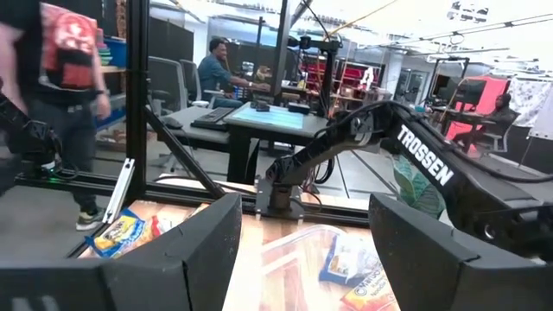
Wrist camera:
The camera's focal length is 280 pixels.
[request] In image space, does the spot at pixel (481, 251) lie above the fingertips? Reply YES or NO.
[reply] NO.
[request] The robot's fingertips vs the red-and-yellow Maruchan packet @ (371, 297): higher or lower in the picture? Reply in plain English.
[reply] The robot's fingertips are higher in the picture.
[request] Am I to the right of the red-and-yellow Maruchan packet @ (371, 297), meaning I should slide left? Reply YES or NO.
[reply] NO
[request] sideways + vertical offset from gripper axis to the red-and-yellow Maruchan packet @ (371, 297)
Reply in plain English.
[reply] The sideways and vertical offset from the gripper's axis to the red-and-yellow Maruchan packet @ (371, 297) is 0.140 m to the right and 0.321 m down.
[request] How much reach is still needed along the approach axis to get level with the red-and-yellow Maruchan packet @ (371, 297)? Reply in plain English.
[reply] The along-axis distance from the fingertips to the red-and-yellow Maruchan packet @ (371, 297) works out to 0.251 m.
